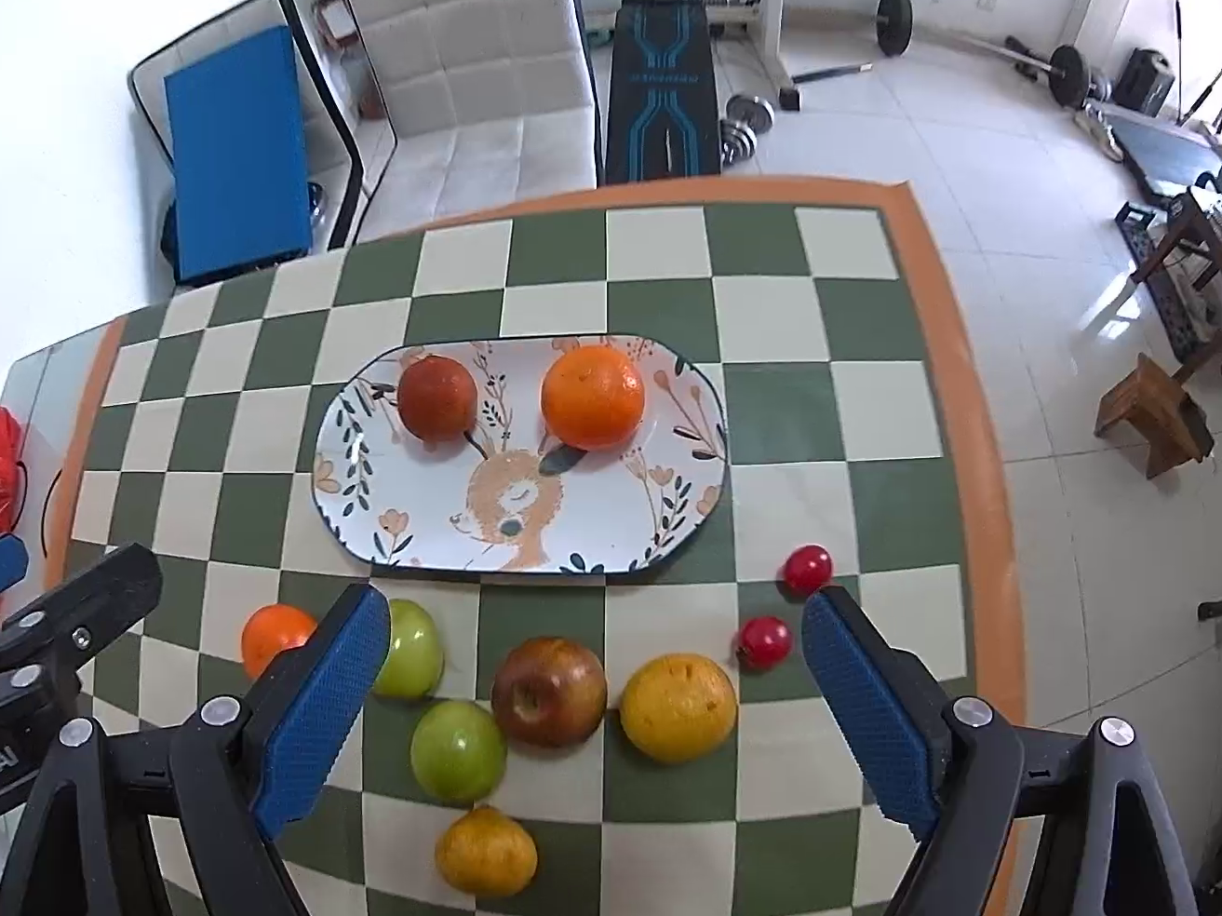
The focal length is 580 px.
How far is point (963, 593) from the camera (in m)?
0.31
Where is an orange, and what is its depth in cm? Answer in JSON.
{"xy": [592, 397], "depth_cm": 33.4}
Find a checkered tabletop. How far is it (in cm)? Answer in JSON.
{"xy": [784, 380], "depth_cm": 38.4}
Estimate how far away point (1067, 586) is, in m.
0.91
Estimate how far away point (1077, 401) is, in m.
1.06
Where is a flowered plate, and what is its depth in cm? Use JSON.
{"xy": [410, 536], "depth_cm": 35.9}
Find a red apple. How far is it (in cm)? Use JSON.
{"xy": [549, 690], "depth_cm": 27.6}
